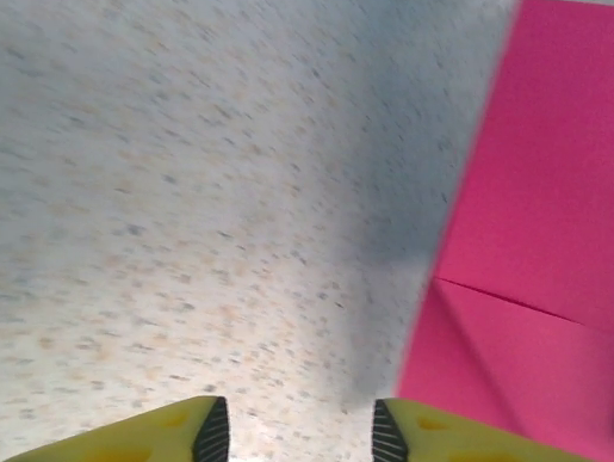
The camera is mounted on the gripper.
Could you estimate how far the surface at [255, 85] is from the camera, in millimetres? No need to be exact. Don't use digits. Two hundred twenty-one millimetres.
Could you check if the surface at [104, 154] is closer to the camera than 300 millimetres? True or false? True.
For this image, is the surface at [82, 215] less than 280 millimetres away from the camera? True or false? True.
How far into the scene is the surface at [540, 324], counting from the camera, in millimetres? No need to be exact. Don't use digits. One hundred sixty millimetres.
What's the front-to-back distance from the surface at [507, 97] to the surface at [169, 172], relative to the camera, in millimetres? No need to be exact. Don't use digits. Thirty-five millimetres.
Judging from the image, how far is the surface at [255, 85] from the surface at [540, 324], in millimetres? No need to be exact. Don't use digits. One hundred fifty-eight millimetres.
the depth at the surface at [510, 13], in millimetres? No need to be exact. Don't use digits. Three hundred fifty-two millimetres.
Not the pixel distance, the real one: how far is the surface at [104, 154] from the surface at [510, 13], in millimetres? No need to be exact. Don't use digits. Three hundred sixteen millimetres.
